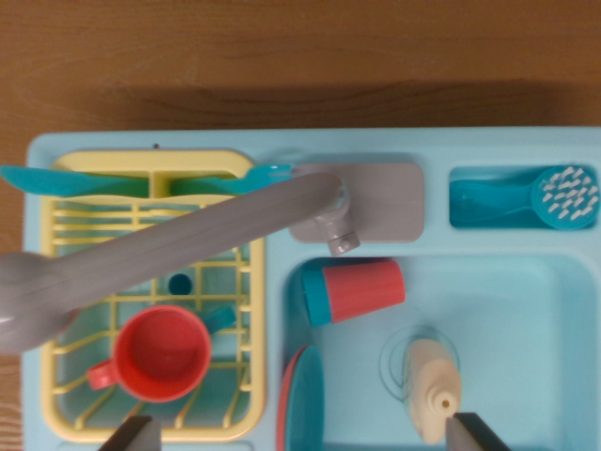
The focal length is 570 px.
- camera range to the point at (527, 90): 46 cm.
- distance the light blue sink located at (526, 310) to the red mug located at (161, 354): 26 cm.
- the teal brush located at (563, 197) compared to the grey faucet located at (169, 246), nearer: The grey faucet.
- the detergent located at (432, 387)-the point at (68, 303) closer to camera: The point at (68, 303).
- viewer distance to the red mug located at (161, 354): 39 cm.
